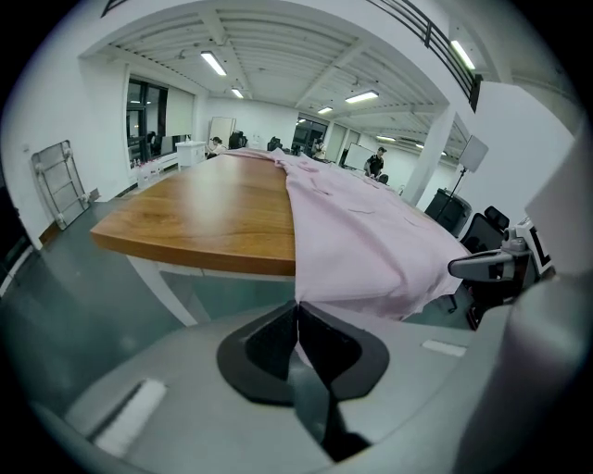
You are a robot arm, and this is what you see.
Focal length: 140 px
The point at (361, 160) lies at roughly 485 cm from the camera.
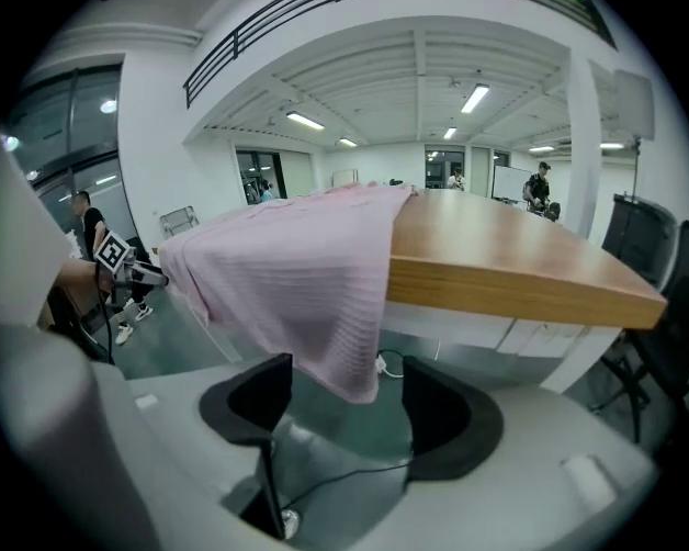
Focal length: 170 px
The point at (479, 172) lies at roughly 455 cm from the camera.
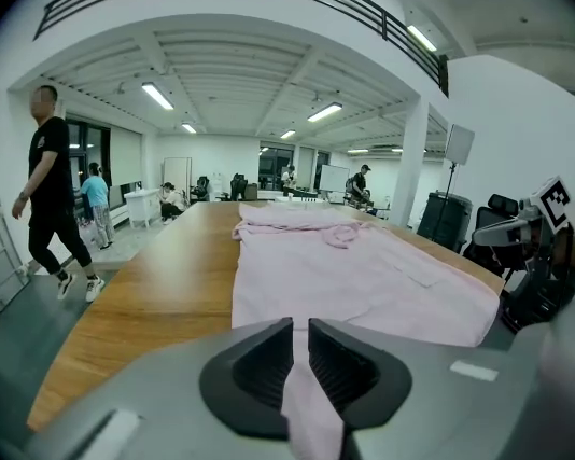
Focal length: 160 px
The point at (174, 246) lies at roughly 35 cm from the camera.
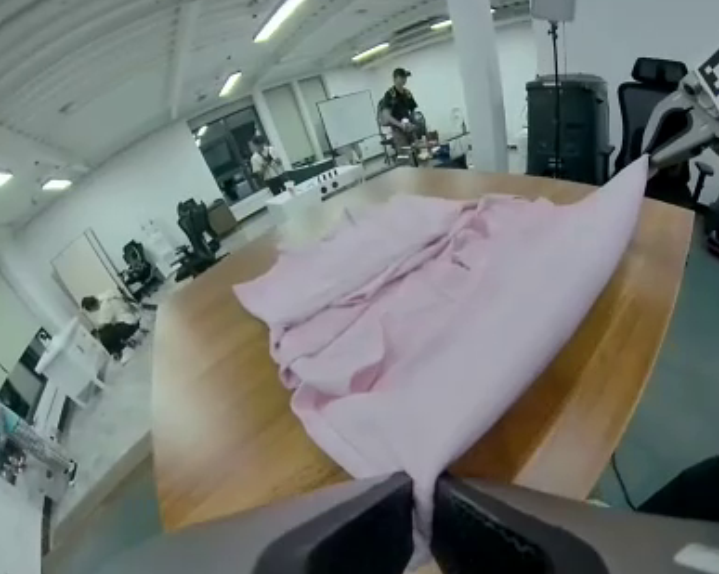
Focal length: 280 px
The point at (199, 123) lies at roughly 558 cm from the camera.
